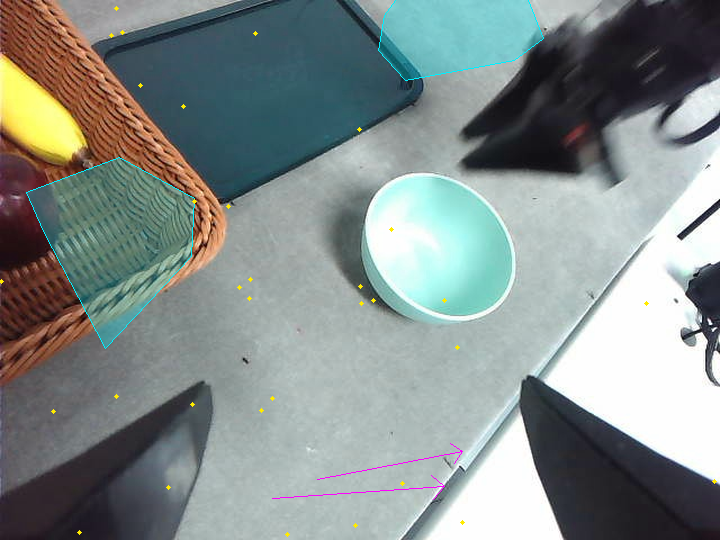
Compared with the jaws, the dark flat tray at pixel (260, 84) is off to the left.
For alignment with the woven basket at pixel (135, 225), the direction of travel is left.
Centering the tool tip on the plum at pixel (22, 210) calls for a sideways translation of 18.5 cm to the left.
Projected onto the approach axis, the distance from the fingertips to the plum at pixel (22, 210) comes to 16.1 cm.
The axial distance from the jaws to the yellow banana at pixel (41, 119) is 21.8 cm.
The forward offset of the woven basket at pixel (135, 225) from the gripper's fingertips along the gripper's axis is 22.9 cm.
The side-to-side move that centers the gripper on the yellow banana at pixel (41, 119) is 19.9 cm to the left.
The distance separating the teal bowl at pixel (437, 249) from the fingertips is 32.7 cm.
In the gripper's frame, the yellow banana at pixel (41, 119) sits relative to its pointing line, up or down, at 4.8 cm up.
